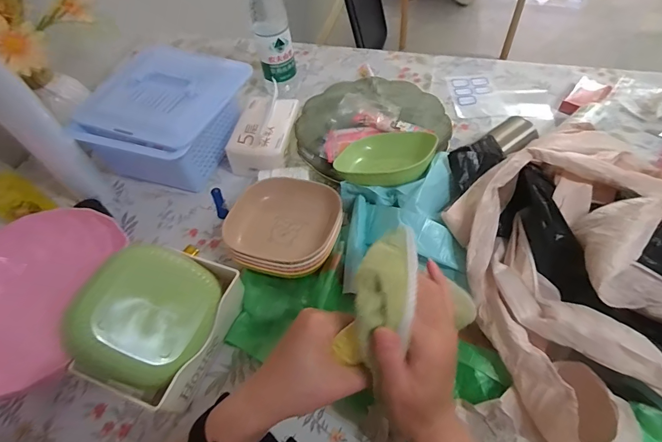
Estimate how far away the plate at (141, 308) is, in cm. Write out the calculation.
Opposite edges: (183, 253), (89, 375)
Actual size ≈ 16.2 cm
Size in pixels = √((183 − 89)² + (375 − 253)²) = 154 px
Focal length ≈ 380 px
Depth = focal length × actual size / size in pixels = 380 × 16.2 / 154 = 40.0 cm
